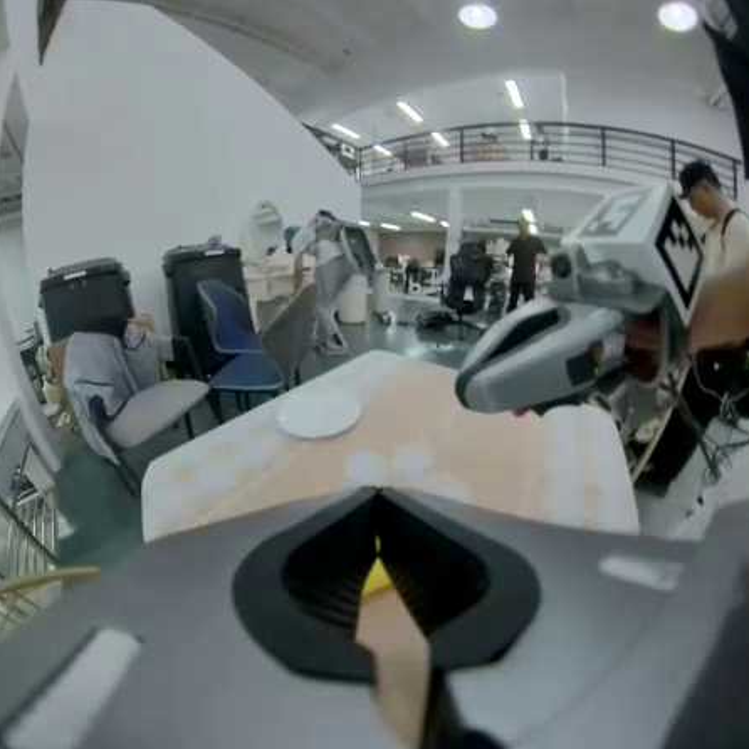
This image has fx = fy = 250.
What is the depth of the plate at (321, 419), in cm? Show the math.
Actual size ≈ 15.8 cm
Opposite edges: (276, 413), (360, 413)
Apparent size = 360 - 276 = 84 px
Distance = focal length × actual size / apparent size = 250 × 15.8 / 84 = 47.0 cm
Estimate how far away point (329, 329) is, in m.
2.75
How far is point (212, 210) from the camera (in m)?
2.27
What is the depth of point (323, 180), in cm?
371.5
